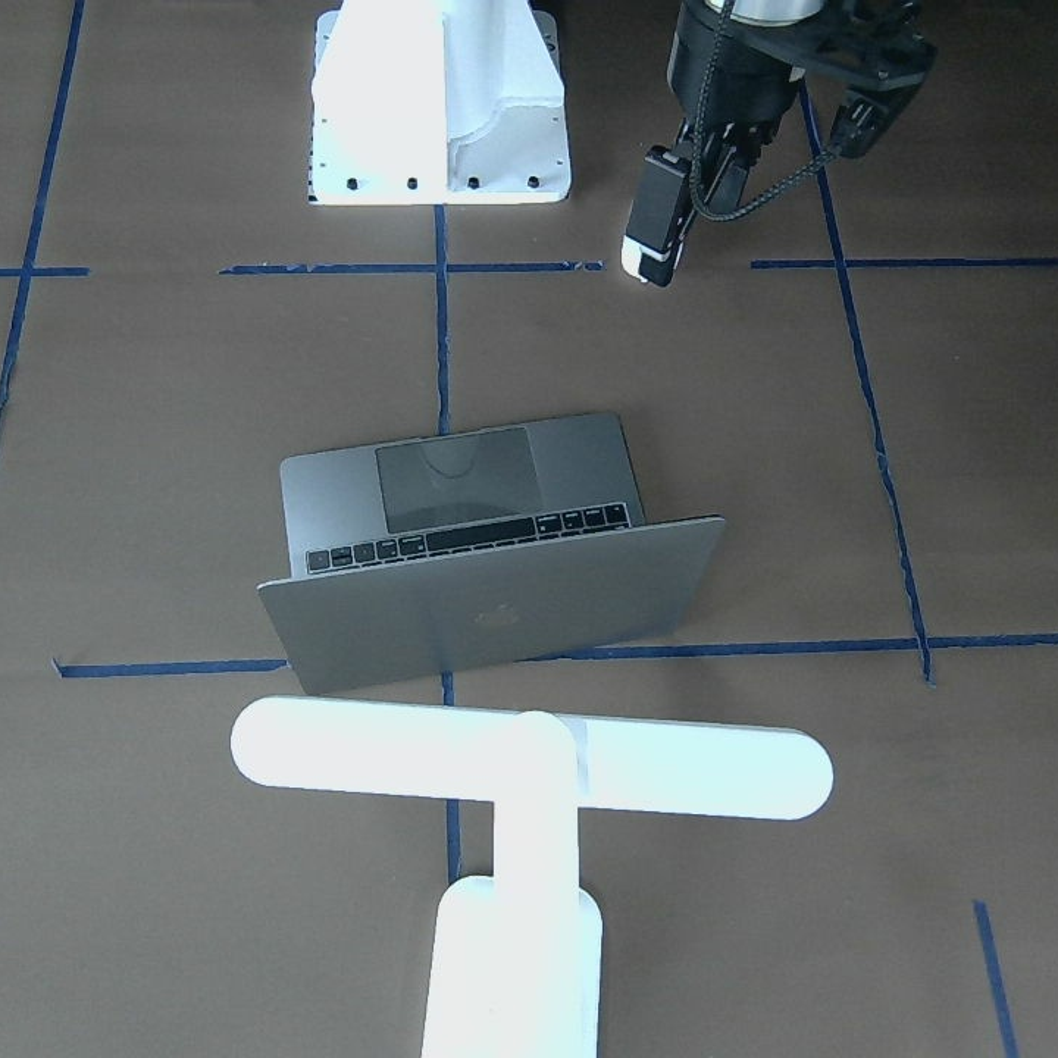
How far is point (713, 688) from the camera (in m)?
0.837
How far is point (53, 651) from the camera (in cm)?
82.4
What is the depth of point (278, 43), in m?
1.121
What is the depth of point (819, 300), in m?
1.008
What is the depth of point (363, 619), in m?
0.687
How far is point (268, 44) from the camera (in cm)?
111.8
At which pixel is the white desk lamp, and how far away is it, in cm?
(515, 949), 42.3 cm
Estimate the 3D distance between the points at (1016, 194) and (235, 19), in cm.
86.6
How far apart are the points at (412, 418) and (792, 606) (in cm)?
37.6
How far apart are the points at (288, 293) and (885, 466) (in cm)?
58.4
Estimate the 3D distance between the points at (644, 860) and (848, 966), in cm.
16.6
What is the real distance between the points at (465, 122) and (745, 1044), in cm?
86.0
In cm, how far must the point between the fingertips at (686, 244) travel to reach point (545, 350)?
30.3
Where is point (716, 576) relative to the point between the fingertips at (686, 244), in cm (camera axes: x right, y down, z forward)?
5.9, 22.9, 20.3
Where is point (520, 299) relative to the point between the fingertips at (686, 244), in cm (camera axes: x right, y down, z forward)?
-10.9, -3.7, 31.3
